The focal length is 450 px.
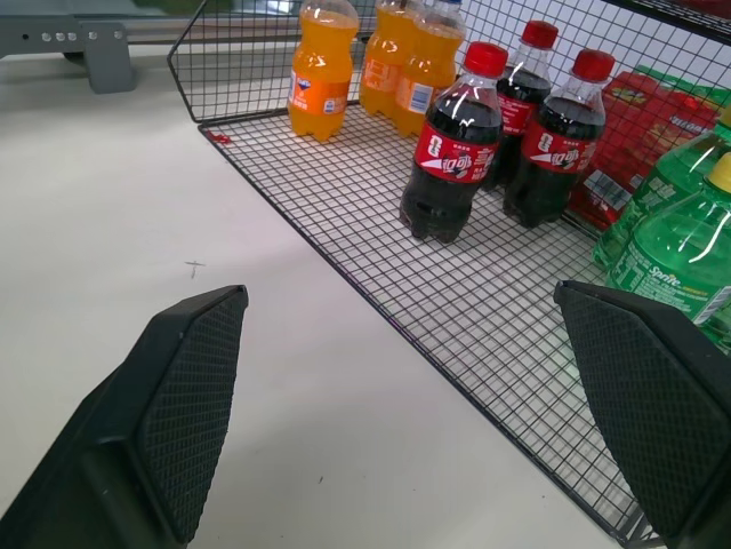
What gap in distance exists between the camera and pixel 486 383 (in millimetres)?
299

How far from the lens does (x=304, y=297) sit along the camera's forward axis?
1.059 feet

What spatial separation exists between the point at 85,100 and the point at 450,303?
42.1 cm

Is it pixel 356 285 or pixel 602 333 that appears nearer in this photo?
pixel 602 333

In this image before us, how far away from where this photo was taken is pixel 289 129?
50.2 centimetres

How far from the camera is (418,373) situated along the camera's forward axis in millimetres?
296

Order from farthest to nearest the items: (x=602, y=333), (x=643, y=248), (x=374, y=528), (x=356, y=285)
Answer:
1. (x=356, y=285)
2. (x=643, y=248)
3. (x=374, y=528)
4. (x=602, y=333)

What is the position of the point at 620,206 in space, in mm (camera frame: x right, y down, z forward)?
(264, -66, 454)

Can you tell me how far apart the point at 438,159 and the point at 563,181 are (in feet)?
0.454

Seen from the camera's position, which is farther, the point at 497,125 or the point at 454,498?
the point at 497,125

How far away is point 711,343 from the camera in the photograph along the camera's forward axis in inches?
2.69

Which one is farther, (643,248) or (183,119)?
(183,119)

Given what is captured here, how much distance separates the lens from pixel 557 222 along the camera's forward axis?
468 millimetres

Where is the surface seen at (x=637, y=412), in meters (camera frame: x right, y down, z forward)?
(0.045, 0.023, 0.073)

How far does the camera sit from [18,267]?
0.289m

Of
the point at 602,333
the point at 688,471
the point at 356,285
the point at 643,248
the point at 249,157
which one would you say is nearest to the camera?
the point at 688,471

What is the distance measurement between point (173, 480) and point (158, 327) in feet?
0.079

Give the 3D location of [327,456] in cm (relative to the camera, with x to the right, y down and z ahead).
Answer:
(-1.8, 10.0, 24.1)

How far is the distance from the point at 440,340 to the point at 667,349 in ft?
0.835

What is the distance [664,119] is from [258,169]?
1.363 feet

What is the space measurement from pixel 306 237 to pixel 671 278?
0.832 ft

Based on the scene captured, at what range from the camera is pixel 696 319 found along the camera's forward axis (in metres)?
0.284

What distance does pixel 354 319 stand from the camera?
318 mm
